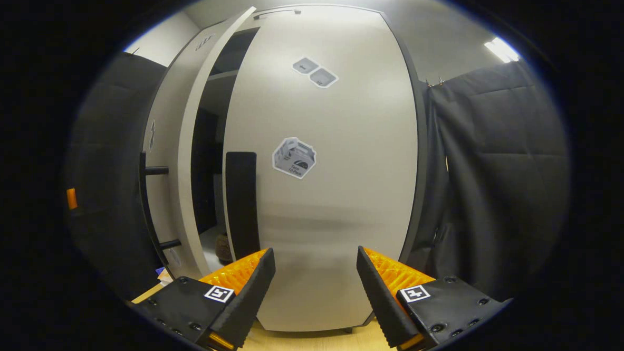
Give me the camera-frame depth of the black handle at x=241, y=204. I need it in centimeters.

Around 14.1 cm

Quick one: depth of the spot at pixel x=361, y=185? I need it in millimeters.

Around 186 mm

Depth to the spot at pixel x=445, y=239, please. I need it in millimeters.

Around 626 mm

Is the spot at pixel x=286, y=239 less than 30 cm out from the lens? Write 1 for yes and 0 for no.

1

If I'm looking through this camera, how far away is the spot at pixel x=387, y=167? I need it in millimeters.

Around 186 mm

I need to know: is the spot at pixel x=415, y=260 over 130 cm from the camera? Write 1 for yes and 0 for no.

0

